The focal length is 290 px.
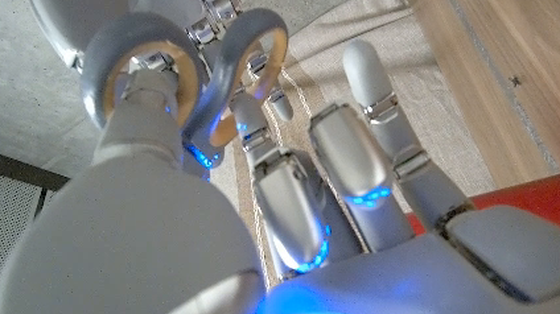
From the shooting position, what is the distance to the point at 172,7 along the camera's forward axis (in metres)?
0.209

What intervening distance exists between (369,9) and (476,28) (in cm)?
53.5

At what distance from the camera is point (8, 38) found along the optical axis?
0.908m

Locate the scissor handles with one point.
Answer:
[190, 61]

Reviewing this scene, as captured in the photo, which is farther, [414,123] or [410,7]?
[410,7]

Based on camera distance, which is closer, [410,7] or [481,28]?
[481,28]

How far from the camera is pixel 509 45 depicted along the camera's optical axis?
10.26 inches

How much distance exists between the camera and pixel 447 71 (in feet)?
1.882

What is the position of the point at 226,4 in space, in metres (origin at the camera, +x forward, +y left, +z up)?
(0.214, 0.035, 0.095)

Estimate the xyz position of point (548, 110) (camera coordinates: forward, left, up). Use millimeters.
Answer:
(226, -224, 36)

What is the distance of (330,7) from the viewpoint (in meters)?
0.903

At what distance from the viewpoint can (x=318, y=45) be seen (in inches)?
34.32

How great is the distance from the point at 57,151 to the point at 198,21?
137.0 cm

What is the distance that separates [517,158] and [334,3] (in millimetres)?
708

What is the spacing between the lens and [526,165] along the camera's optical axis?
0.316 m

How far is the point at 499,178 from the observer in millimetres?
452

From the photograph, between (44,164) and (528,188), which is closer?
(528,188)

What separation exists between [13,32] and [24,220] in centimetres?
70.6
